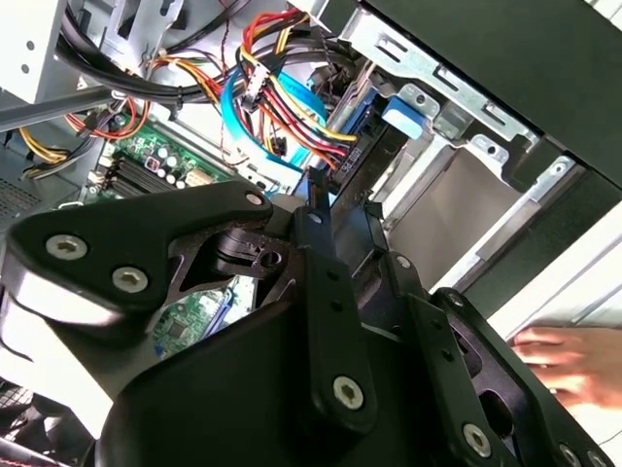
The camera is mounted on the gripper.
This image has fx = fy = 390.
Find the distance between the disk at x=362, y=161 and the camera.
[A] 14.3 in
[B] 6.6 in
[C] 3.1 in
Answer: [B] 6.6 in
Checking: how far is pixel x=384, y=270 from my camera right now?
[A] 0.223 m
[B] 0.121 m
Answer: [B] 0.121 m
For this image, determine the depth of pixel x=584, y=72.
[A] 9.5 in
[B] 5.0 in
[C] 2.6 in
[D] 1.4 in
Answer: [B] 5.0 in
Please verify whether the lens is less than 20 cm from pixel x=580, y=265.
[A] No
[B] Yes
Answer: [A] No
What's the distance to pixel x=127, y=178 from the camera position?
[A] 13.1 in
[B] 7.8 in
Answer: [A] 13.1 in
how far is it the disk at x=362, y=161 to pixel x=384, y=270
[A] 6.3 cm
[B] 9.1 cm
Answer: [A] 6.3 cm
